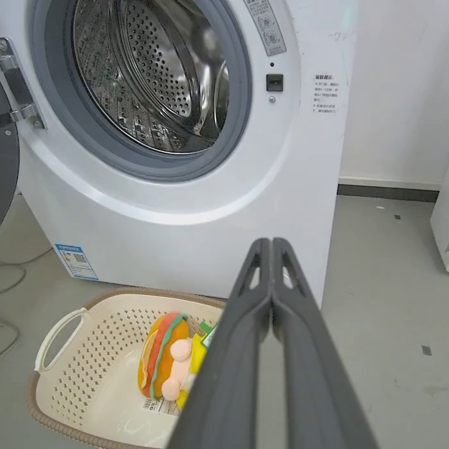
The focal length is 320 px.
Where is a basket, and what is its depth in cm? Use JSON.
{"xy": [87, 402], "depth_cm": 54.1}
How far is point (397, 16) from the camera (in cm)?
73.0
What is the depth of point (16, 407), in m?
0.565
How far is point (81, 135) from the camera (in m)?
0.532
